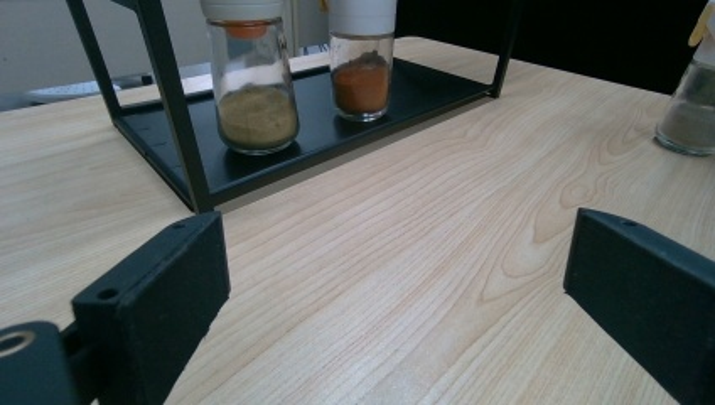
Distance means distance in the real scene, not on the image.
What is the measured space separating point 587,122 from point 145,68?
1.605 metres

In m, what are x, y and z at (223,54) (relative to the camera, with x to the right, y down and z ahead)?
(-0.102, -0.113, 0.278)

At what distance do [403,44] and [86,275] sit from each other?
67.8cm

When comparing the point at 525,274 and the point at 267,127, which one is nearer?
the point at 525,274

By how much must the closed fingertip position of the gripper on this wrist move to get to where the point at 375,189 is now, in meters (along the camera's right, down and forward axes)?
(0.005, -0.019, 0.194)

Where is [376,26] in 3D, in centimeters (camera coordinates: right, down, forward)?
(1.8, -16.6, 34.2)

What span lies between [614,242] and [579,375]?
133 mm

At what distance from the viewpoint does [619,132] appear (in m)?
0.421

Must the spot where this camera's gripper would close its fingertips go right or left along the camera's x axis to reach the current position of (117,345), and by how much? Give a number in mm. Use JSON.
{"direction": "left", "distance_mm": 49}

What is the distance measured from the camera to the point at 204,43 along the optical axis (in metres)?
1.574

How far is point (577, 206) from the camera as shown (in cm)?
29.8

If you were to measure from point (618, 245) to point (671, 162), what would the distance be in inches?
15.25

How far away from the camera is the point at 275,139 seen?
31.6 cm

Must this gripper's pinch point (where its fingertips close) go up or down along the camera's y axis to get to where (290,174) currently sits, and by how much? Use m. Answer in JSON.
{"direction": "up", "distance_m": 0.032}

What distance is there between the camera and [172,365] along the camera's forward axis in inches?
2.82

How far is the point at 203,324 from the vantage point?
0.084 meters

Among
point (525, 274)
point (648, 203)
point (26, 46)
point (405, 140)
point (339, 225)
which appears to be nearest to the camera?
point (525, 274)

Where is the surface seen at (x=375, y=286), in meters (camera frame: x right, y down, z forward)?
(0.011, 0.050, 0.220)

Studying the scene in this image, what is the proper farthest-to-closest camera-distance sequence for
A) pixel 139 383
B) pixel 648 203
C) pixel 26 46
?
1. pixel 26 46
2. pixel 648 203
3. pixel 139 383

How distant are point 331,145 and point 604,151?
0.287 metres

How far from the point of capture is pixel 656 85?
690 millimetres

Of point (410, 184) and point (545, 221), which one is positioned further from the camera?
point (410, 184)

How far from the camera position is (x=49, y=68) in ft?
4.210

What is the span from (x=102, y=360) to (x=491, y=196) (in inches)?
11.49

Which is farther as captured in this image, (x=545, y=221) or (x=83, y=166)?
(x=83, y=166)

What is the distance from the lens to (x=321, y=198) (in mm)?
294

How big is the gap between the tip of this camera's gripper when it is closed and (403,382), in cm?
9.7
